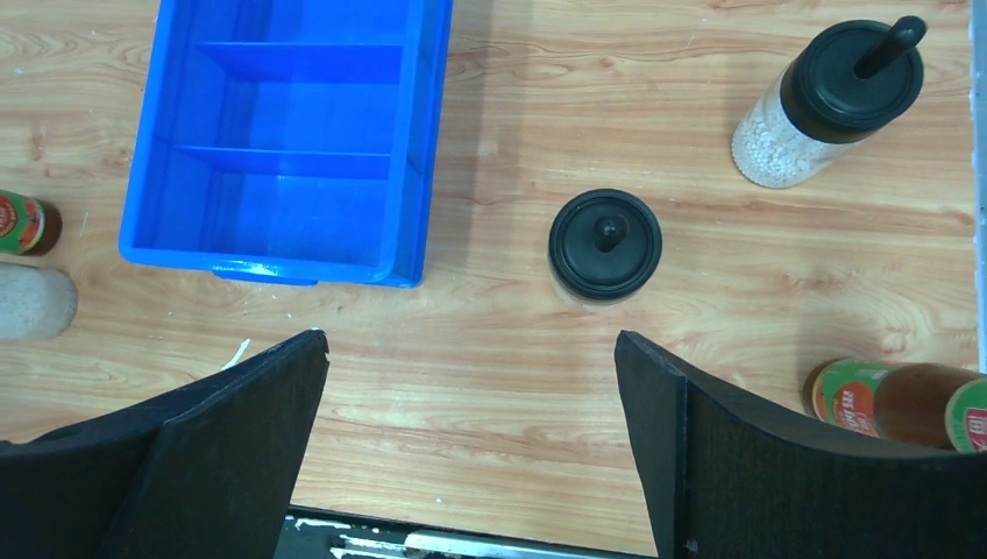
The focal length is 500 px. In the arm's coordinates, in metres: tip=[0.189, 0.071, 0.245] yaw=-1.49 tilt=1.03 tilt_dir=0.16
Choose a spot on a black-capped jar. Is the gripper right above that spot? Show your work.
Black-capped jar: at (606, 245)
Going straight down, the gripper lands at: (522, 350)
Gap right in the picture ≈ 0.053 m
Gap up in the picture ≈ 0.054 m
Picture right, in the arm's axes = (cos(yaw), sin(yaw)) = (cos(-1.49), sin(-1.49)) = (0.081, -0.997)
Picture up, in the arm's axes = (-sin(yaw), cos(yaw)) = (0.997, 0.081)
Move = gap right × picture right + gap up × picture up = 0.053 × (0.081, -0.997) + 0.054 × (0.997, 0.081) = (0.058, -0.048) m
Goal = tip + move = (0.189, 0.071) + (0.058, -0.048) = (0.247, 0.023) m
Distance to move = √(0.058² + (-0.048)²) = 0.075 m
Lined up (within 0.02 m)? 0.075 ≥ 0.02, so no
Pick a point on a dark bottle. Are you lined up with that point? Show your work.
Dark bottle: at (896, 402)
Going straight down, the gripper lands at: (522, 350)
Gap right in the picture ≈ 0.197 m
Gap up in the picture ≈ -0.028 m
Picture right, in the arm's axes = (cos(yaw), sin(yaw)) = (cos(-1.49), sin(-1.49)) = (0.081, -0.997)
Picture up, in the arm's axes = (-sin(yaw), cos(yaw)) = (0.997, 0.081)
Move = gap right × picture right + gap up × picture up = 0.197 × (0.081, -0.997) + (-0.028) × (0.997, 0.081) = (-0.012, -0.199) m
Goal = tip + move = (0.189, 0.071) + (-0.012, -0.199) = (0.177, -0.128) m
Distance to move = √((-0.012)² + (-0.199)²) = 0.199 m
Lined up (within 0.02 m)? 0.199 ≥ 0.02, so no
